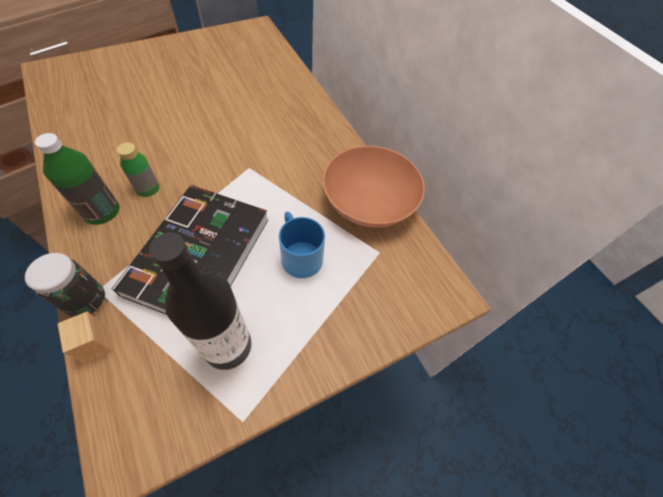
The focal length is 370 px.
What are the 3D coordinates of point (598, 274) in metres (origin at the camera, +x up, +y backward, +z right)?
(-0.120, -1.687, 1.226)

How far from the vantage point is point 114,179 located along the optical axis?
748mm

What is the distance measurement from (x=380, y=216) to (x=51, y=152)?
0.559m

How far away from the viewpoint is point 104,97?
874 mm

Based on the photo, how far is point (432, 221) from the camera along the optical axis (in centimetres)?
100.2

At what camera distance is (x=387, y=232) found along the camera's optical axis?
721 millimetres

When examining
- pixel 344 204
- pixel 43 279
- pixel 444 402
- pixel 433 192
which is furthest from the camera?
pixel 444 402

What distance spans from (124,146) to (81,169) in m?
0.087

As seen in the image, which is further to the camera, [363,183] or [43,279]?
[363,183]

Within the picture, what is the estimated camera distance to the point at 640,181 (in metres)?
0.506

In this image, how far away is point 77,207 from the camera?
645 mm

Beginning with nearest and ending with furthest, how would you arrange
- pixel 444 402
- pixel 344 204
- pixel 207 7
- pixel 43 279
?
pixel 43 279, pixel 344 204, pixel 444 402, pixel 207 7

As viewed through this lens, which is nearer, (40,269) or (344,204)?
(40,269)

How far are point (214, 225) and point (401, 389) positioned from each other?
1021mm

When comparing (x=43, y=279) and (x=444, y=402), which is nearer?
(x=43, y=279)

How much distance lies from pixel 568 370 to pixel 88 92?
183.0 cm

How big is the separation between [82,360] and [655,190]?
845 millimetres

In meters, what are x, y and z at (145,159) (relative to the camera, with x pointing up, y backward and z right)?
(0.165, -0.681, -0.344)

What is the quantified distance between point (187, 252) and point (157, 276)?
1.022ft

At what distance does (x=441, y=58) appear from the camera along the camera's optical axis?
75.4cm

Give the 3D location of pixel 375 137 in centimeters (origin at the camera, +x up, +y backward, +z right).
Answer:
(33.7, -111.3, 13.2)

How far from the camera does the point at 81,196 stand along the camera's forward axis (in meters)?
0.624

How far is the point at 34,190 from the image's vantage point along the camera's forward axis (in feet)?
4.199
